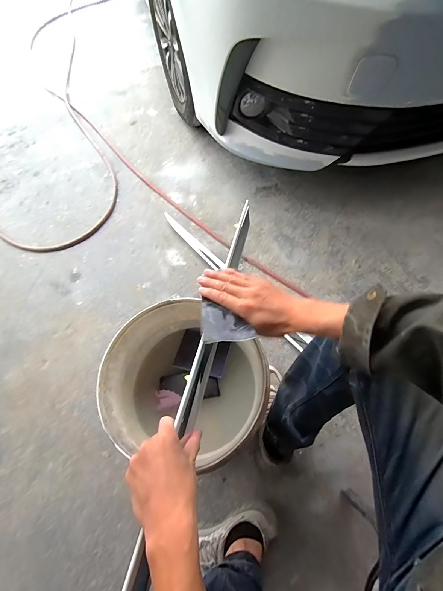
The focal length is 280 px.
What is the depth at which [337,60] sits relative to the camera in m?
0.67

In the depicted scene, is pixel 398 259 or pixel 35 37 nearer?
pixel 398 259

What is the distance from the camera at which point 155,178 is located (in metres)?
1.21

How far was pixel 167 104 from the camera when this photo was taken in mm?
1425

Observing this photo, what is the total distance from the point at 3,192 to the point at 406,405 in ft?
5.23

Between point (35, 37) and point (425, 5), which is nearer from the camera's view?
point (425, 5)

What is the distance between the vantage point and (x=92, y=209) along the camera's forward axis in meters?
1.15

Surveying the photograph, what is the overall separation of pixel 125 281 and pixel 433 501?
958 millimetres

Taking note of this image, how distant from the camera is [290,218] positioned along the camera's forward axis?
1.07 meters

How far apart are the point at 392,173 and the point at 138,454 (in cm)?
117.2

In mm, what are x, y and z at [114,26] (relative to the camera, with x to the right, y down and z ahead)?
(-684, -1714, 1768)

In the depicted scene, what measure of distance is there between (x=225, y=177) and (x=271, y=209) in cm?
24.7

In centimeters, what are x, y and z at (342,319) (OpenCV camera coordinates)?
(16.0, 3.2, 36.8)

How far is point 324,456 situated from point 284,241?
0.70 meters

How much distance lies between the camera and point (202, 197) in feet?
3.78

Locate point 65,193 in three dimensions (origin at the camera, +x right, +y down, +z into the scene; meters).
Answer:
(-0.675, -0.442, 1.202)

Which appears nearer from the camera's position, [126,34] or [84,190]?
[84,190]

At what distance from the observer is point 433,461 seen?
409mm

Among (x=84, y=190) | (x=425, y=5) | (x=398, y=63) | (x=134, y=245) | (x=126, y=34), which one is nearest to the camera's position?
(x=425, y=5)

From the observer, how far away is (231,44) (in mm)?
715

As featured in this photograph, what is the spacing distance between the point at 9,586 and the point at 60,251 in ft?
3.17

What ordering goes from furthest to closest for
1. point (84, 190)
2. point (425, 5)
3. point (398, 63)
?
1. point (84, 190)
2. point (398, 63)
3. point (425, 5)

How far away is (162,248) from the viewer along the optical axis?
3.486 ft
